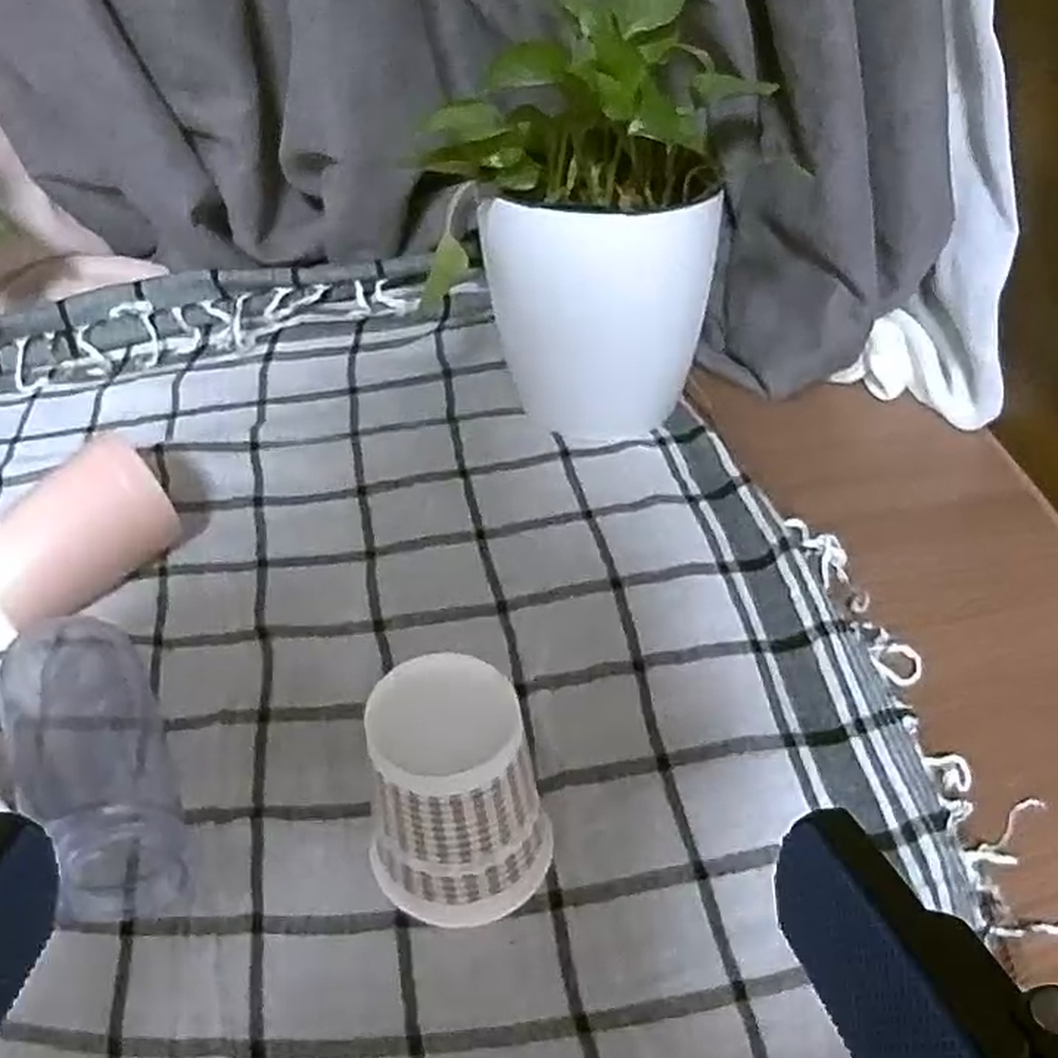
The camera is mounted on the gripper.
(1) For a two-finger grasp, how wide is the checked paper cup at (456, 796)? Report lengths in cm. Reply in plain English.
Solution: Around 5.5 centimetres across.
(2) From the camera, how far is the checked paper cup at (456, 796)? Report lengths in cm. Reply in plain English.
Solution: The depth is 28.5 centimetres.
(3) how far away is the checked paper cup at (456, 796) from the plaid cloth at (551, 1024)
Report lengths in cm. Reply in plain English.
Solution: Approximately 10.2 centimetres.
